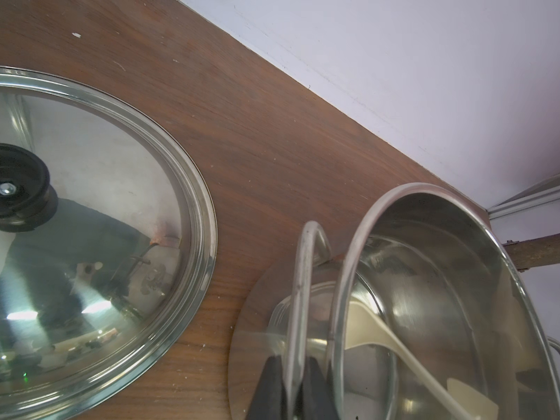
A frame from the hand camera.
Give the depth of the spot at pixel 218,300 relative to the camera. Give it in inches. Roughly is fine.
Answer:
9 inches
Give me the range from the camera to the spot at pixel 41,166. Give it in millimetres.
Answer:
154 millimetres
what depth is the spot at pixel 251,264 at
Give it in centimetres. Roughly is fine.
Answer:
27 centimetres
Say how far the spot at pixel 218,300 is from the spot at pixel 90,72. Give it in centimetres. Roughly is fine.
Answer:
27 centimetres
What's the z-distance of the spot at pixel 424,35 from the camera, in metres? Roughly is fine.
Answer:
0.37 metres
